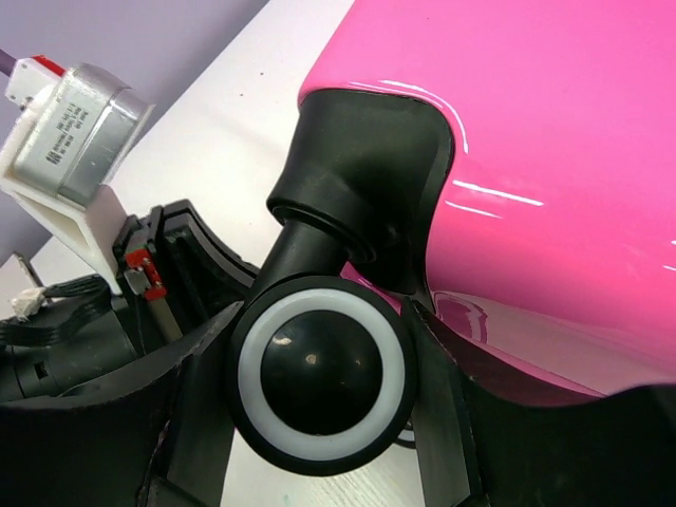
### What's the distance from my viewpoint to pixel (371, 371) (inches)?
4.4 inches.

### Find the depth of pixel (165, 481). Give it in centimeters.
Around 7.5 centimeters.

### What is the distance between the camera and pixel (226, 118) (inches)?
20.2 inches or so.

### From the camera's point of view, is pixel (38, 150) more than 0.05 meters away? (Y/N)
Y.

